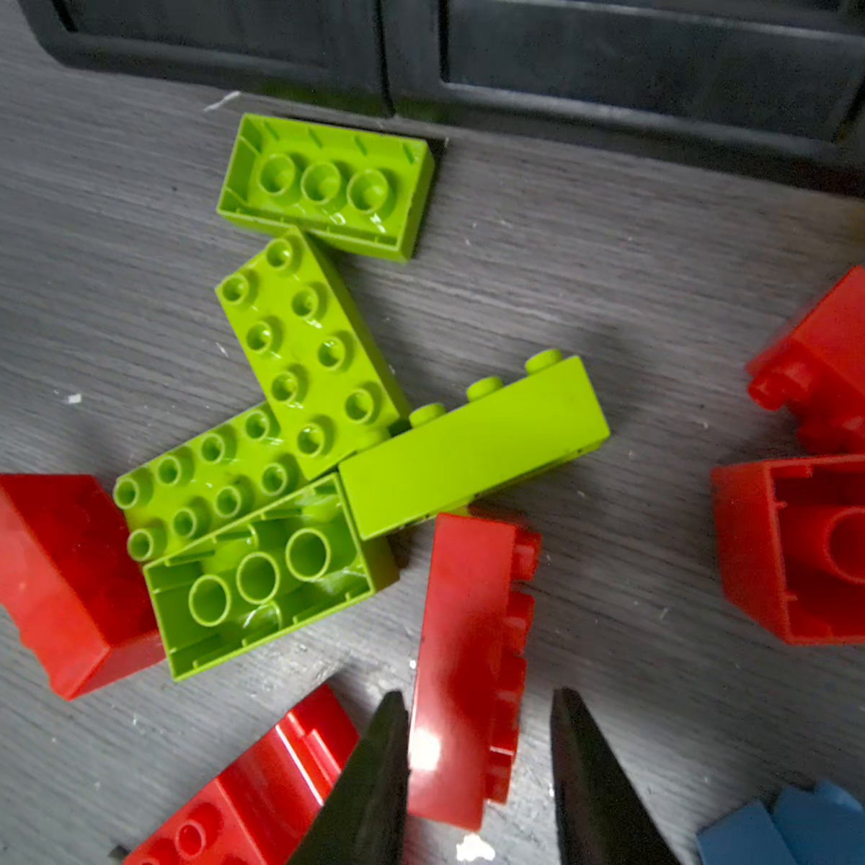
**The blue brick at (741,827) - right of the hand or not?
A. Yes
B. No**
A.

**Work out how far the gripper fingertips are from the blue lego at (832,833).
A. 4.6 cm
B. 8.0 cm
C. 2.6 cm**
B.

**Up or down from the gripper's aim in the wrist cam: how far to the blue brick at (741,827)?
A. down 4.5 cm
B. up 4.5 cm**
A.

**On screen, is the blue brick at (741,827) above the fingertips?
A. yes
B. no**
B.

